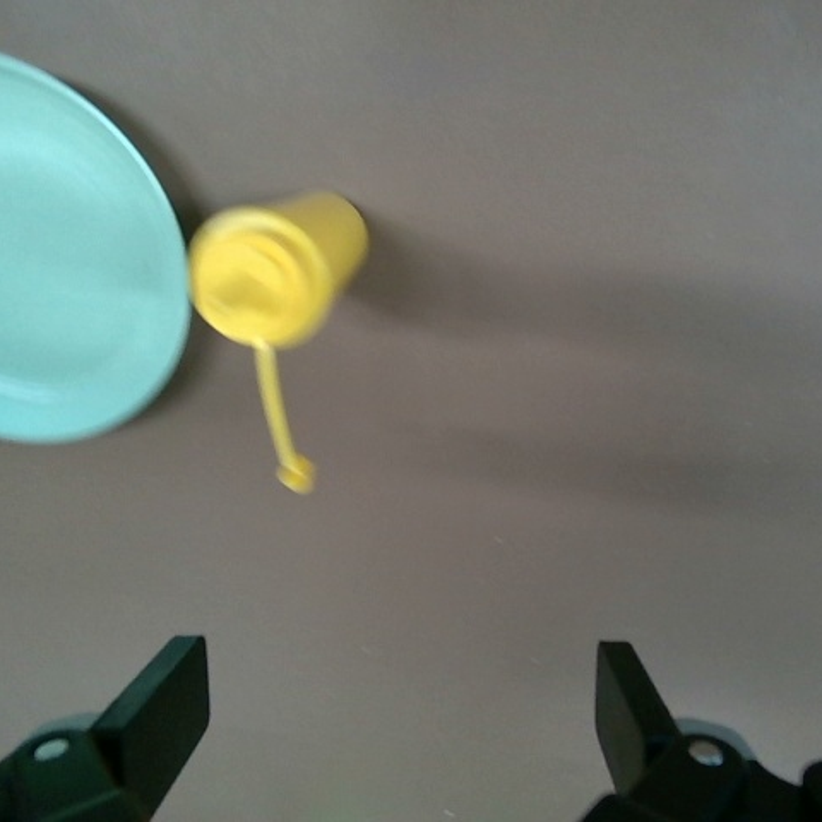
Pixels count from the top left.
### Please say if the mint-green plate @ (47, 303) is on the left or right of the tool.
left

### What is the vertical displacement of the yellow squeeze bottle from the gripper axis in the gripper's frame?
up by 10.1 cm

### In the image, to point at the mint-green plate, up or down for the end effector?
up

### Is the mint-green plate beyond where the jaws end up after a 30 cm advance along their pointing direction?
no

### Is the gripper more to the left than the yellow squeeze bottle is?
no

